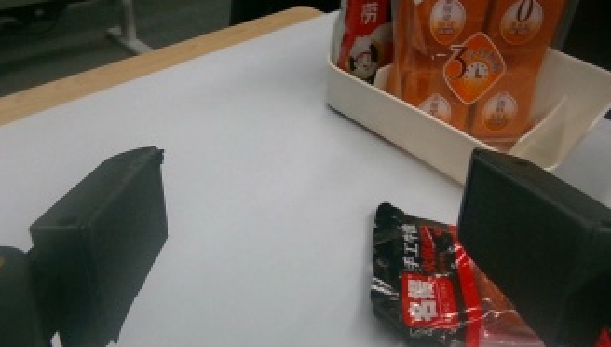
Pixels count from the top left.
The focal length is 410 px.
[INFO] lens-to-red-and-black packet at pixel 440,295 distance: 10.3 inches
[INFO] the white tray at pixel 580,96 / the red-and-black packet at pixel 440,295 distance: 10.0 inches
[INFO] the white tray at pixel 580,96 or the spot at pixel 306,310 farther away: The white tray at pixel 580,96
[INFO] Distance (the spot at pixel 448,245, the spot at pixel 306,310): 4.7 inches
